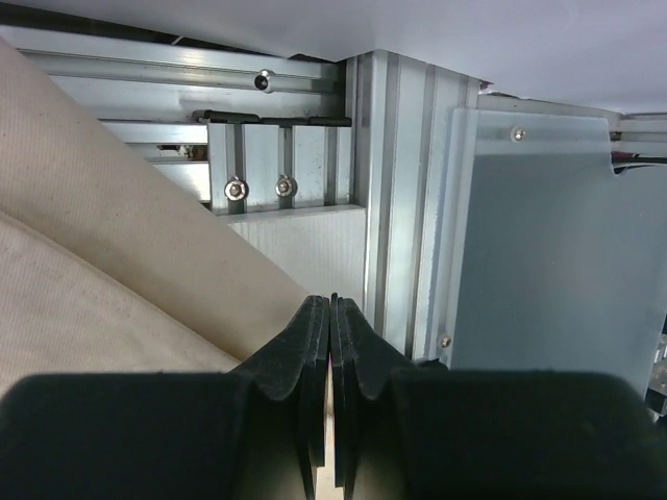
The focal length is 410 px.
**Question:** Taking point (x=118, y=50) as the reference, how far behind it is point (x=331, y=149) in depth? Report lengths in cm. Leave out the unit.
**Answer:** 4.7

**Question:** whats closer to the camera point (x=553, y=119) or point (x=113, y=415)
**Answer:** point (x=113, y=415)

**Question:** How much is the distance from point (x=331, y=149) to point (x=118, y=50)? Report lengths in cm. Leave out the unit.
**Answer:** 12.3

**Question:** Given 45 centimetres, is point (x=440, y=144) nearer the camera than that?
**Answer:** yes

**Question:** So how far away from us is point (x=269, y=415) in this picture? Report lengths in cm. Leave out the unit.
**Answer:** 4.2

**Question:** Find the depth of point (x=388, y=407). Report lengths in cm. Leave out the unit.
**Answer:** 4.0

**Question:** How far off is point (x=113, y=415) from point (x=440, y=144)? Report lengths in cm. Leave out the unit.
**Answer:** 26.7

